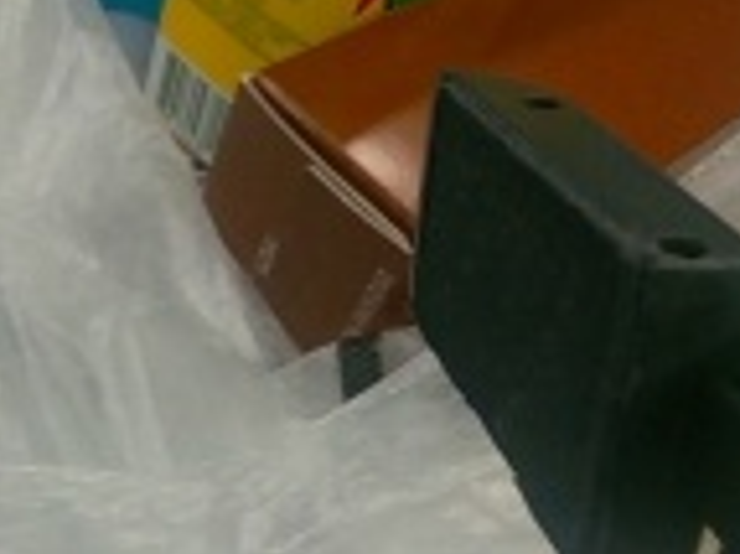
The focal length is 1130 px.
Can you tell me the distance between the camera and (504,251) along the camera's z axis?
0.099m

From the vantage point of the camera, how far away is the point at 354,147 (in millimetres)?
171

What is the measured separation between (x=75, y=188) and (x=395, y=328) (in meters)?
0.058

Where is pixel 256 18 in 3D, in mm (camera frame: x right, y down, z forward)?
(-21, -47, 202)

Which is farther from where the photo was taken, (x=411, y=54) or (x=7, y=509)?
(x=411, y=54)

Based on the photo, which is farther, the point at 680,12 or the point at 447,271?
the point at 680,12

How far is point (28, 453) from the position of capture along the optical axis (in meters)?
0.172

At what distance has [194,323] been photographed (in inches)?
7.35

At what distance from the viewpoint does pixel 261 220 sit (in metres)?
0.183

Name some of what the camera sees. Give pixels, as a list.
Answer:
- clear plastic bag [38, 427]

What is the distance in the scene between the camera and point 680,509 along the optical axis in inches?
3.55

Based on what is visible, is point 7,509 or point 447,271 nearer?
point 447,271

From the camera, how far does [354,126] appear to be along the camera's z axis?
173 mm

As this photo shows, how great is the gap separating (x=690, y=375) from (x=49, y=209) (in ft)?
0.410

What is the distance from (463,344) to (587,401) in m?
0.019

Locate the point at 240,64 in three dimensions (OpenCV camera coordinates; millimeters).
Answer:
(-24, -40, 211)

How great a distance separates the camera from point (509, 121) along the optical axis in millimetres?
101

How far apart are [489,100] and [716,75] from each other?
0.117 meters
